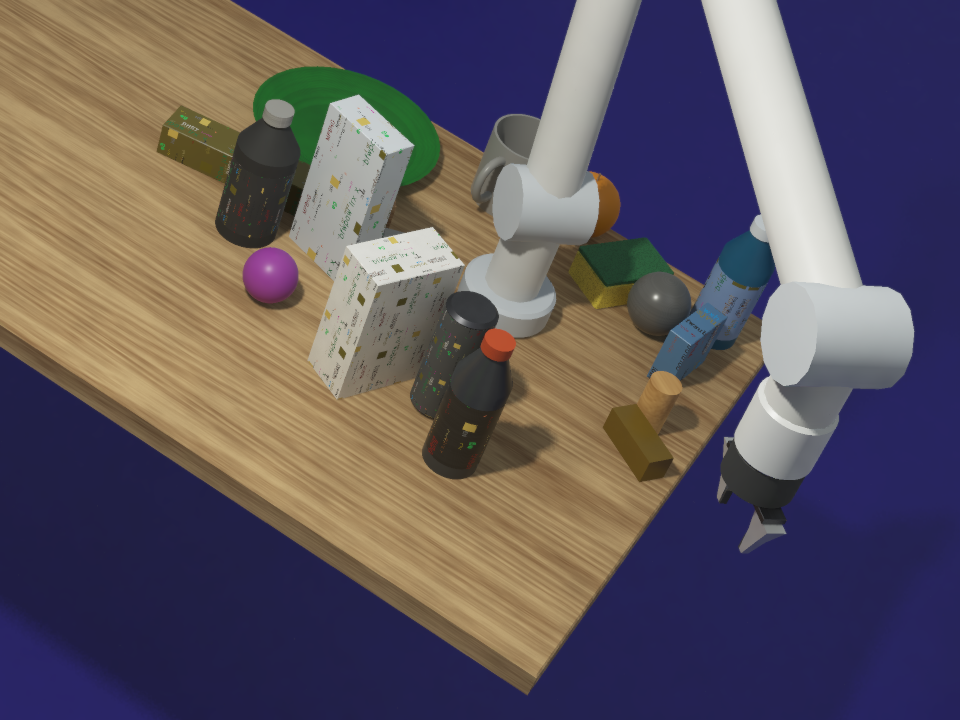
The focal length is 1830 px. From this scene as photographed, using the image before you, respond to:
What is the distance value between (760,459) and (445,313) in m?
0.420

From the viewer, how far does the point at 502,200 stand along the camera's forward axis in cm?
188.0

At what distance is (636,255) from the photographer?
205.0 cm

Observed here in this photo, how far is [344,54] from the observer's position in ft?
11.820

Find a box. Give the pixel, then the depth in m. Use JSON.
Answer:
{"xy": [383, 311], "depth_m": 1.733}

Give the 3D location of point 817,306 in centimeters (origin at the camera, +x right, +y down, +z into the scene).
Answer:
(24.7, -3.9, 133.9)

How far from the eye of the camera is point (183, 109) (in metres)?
1.992

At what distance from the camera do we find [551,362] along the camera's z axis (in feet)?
6.356

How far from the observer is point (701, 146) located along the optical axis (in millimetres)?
3760

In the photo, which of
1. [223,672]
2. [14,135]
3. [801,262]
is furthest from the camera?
[223,672]

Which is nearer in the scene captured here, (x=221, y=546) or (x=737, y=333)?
(x=737, y=333)

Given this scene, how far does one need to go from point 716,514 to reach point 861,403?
0.479m

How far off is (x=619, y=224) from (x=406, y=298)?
177.9cm

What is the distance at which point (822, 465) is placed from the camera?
3151mm

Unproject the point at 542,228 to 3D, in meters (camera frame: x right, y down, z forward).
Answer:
(0.063, -0.133, 1.852)

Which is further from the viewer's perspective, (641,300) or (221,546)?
(221,546)

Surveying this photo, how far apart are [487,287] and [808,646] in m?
1.147

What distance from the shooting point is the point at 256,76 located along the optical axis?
2.144 metres
